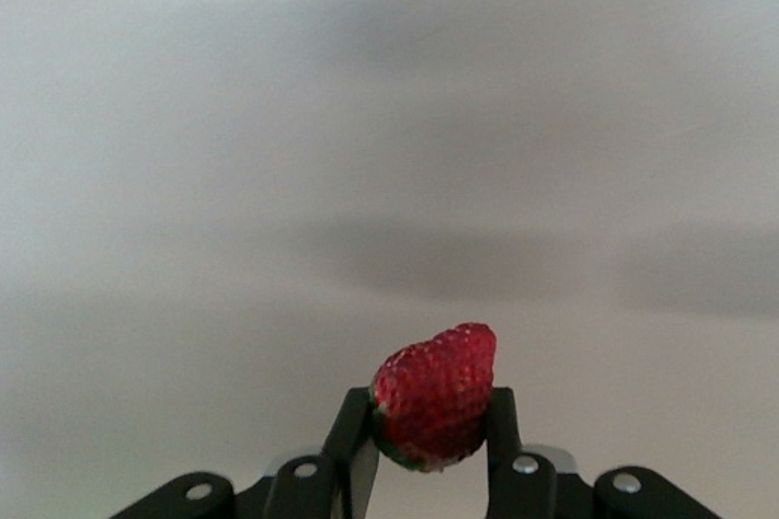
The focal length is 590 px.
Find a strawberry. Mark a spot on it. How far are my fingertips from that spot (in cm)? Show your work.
Where the fingertips would meet: pixel (430, 418), depth ≈ 16.4 cm
Strawberry: pixel (435, 393), depth ≈ 14.1 cm
Forward = object depth - fingertip depth = 14.1 - 16.4 = -2.3 cm
Right of the fingertips ≈ 0.3 cm
Down from the fingertips ≈ -1.5 cm
Total distance = √(forward² + right² + down²) = √((-2.3)² + 0.3² + (-1.5)²) = 2.8 cm
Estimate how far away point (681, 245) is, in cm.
23.0
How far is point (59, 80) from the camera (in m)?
0.284
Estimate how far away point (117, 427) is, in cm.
37.0
